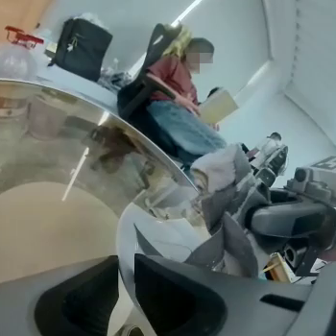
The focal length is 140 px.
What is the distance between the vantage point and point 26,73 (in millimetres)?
405

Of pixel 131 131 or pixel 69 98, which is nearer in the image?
pixel 69 98

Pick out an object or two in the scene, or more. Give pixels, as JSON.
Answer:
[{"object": "white plate", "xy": [160, 236]}]

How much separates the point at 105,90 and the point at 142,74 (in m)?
0.374

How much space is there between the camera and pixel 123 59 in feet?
3.894

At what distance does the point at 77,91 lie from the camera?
0.903m

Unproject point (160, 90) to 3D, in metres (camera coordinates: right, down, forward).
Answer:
(-0.023, -0.427, 0.778)

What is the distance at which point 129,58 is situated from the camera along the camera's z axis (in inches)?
48.12

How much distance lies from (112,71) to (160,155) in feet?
3.383

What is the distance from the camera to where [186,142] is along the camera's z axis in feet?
2.948

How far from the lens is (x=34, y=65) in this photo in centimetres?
44.3

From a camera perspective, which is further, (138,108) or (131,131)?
(138,108)

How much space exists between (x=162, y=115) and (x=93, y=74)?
0.672 meters

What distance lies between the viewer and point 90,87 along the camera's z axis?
0.979 meters

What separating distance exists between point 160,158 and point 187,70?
40.70 inches

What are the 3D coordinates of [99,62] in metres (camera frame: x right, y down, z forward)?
(-0.480, -0.870, 0.949)

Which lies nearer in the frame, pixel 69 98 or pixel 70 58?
pixel 69 98

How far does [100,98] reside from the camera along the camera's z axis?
1.085 metres
